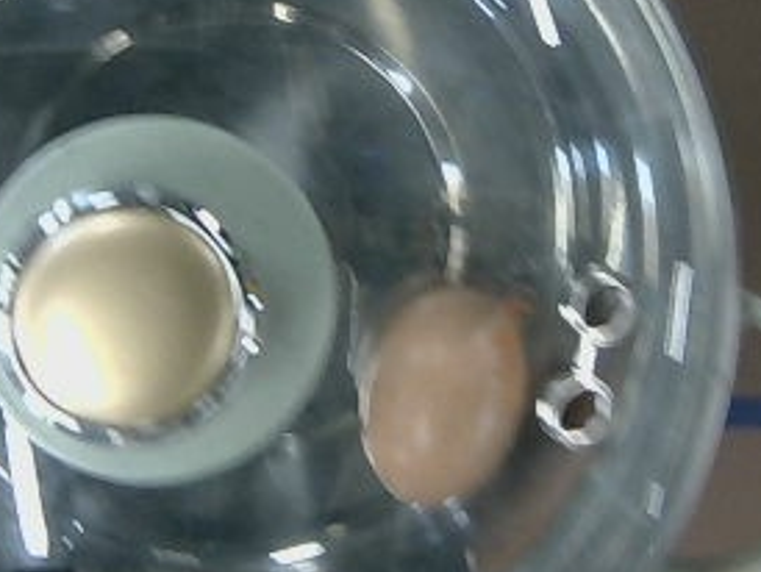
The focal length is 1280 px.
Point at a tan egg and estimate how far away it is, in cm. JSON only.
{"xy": [448, 379], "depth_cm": 29.7}
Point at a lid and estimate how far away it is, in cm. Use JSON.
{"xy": [170, 176], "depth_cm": 23.1}
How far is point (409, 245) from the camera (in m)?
0.363
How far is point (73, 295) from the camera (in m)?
0.215
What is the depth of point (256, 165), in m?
0.236
